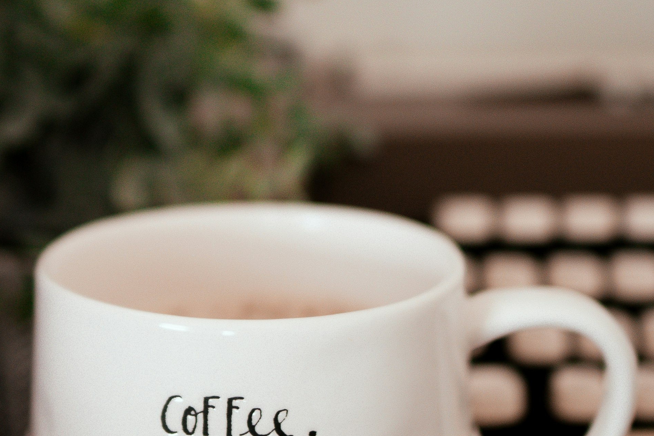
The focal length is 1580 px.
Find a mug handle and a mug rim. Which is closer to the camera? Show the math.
Mug handle: pixel (600, 431), depth ≈ 33.5 cm
Mug rim: pixel (257, 207), depth ≈ 38.1 cm
Depths: 33.5 < 38.1
Closer to the camera: mug handle
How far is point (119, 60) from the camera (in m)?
0.438
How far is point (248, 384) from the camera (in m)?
0.299
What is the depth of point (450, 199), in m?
0.459
